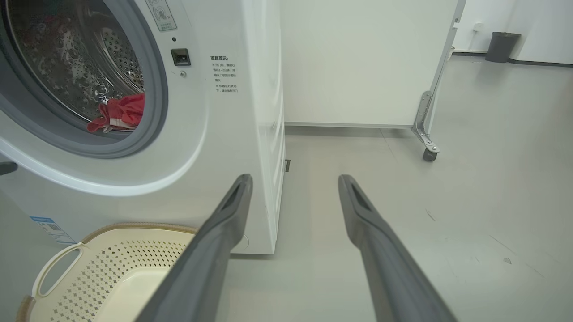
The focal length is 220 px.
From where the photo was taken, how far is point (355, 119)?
0.93 metres

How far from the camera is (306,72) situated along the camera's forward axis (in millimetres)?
820

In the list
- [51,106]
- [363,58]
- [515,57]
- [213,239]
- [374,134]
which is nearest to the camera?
[213,239]

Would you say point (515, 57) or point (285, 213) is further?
point (515, 57)

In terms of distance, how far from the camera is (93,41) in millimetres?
568

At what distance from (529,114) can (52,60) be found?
2074 millimetres

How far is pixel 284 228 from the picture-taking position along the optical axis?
24.45 inches

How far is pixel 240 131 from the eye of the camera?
0.32m

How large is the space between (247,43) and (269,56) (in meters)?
0.17

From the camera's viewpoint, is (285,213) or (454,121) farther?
(454,121)

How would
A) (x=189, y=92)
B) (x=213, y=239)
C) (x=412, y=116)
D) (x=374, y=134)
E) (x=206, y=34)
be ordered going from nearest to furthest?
1. (x=213, y=239)
2. (x=206, y=34)
3. (x=189, y=92)
4. (x=412, y=116)
5. (x=374, y=134)

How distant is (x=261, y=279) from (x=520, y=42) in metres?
3.16

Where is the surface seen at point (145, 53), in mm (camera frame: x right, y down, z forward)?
(-177, -156, 273)

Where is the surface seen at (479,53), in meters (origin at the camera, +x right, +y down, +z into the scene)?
(2.123, -1.354, 2.314)

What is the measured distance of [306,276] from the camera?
51.3 centimetres

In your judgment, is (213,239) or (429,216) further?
(429,216)

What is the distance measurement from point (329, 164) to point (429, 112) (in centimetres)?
48.6

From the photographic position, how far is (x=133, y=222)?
45.9 centimetres

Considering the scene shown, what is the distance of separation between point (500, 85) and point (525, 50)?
94.1 centimetres

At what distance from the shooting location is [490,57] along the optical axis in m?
2.15

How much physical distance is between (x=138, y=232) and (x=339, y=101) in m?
0.80

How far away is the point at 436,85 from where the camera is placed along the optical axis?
824mm

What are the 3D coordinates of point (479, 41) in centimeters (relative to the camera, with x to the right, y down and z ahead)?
(206.2, -144.8, 224.6)
